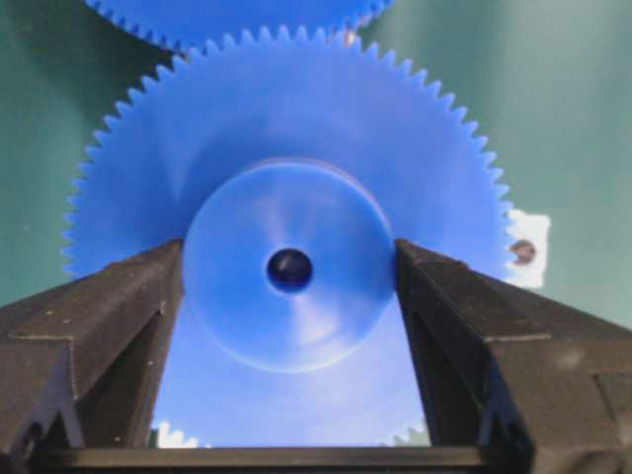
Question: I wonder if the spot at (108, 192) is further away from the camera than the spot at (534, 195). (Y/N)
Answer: N.

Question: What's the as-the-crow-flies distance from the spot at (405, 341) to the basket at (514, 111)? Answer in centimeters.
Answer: Basket not visible.

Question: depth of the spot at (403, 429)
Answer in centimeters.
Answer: 17.9 centimeters.

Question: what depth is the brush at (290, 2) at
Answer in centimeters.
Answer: Not in the image.

